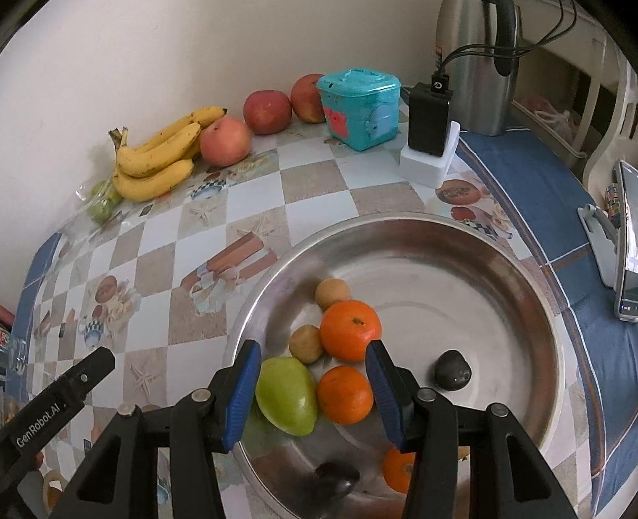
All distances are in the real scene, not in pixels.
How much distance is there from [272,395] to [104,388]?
22.0 centimetres

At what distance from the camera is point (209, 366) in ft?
0.600

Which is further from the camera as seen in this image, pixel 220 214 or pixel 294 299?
pixel 220 214

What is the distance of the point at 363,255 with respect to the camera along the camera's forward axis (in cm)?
19.9

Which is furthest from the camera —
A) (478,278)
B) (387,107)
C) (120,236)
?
(120,236)

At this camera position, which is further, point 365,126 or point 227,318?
point 365,126

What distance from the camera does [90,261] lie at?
0.293 metres

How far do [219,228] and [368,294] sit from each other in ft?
0.558

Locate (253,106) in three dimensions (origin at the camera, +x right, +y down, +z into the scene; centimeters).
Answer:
(-9.2, -22.4, 31.9)

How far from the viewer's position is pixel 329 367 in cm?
16.7

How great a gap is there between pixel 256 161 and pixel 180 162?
11.5 cm

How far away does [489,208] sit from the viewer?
218 mm

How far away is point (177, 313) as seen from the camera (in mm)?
215

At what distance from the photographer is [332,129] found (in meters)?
0.300

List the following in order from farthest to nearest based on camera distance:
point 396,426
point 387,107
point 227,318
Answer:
point 387,107
point 227,318
point 396,426

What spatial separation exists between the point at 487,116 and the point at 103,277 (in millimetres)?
598

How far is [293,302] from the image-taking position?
7.45 inches

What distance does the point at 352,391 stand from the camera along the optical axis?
0.423 ft

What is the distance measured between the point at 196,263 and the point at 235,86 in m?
0.320

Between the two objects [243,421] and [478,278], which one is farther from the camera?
[478,278]

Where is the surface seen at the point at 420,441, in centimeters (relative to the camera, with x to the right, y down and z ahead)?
(3.1, 5.3, 5.8)

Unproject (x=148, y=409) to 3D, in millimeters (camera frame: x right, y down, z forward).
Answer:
(-156, 133, 166)

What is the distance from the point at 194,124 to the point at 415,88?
292mm
